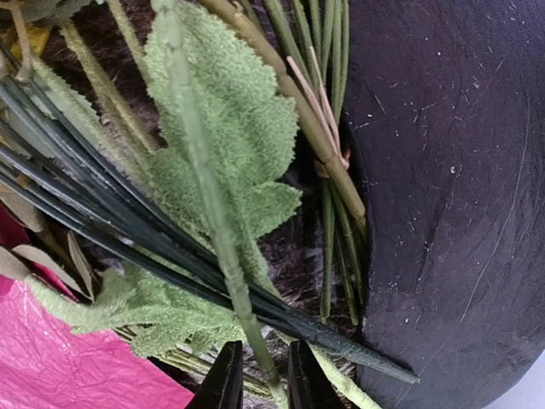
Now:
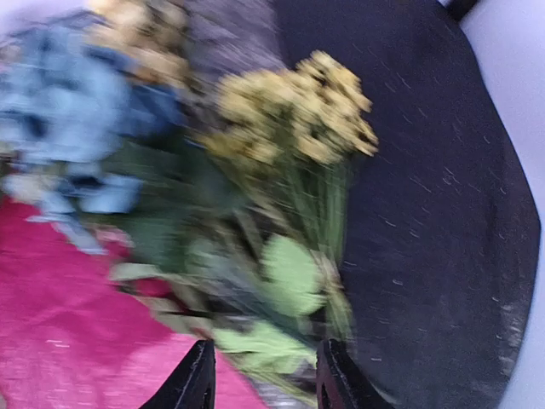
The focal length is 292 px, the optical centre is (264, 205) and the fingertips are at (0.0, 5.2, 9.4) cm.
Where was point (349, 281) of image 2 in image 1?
[373, 155]
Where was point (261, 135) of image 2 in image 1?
out of view
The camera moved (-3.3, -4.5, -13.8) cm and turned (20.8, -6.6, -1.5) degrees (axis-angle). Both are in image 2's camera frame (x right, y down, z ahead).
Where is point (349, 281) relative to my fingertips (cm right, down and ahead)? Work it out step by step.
Same point in image 1: (373, 155)
Lens distortion: too large to triangulate
Estimated depth ≈ 23.5 cm
Right of the camera ≈ 7.2 cm
Down from the camera ≈ 6.5 cm
Offset = (right, down, depth) - fingertips = (7.2, 6.5, 23.5) - (0.0, 5.2, 9.4) = (7.2, 1.3, 14.1) cm
Between the fingers? no
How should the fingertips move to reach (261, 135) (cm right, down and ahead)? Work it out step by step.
Same point in image 1: out of view, so can't triangulate
Estimated depth ≈ 22.6 cm
Right of the camera = (x - centre x) · depth / focal length = (261 - 264) · 22.6 / 292 = -0.2 cm
Down from the camera = (y - centre y) · depth / focal length = (135 - 205) · 22.6 / 292 = -5.4 cm
Offset = (right, down, depth) - fingertips = (-0.2, -5.4, 22.6) - (0.0, 5.2, 9.4) = (-0.2, -10.6, 13.2) cm
Between the fingers? no
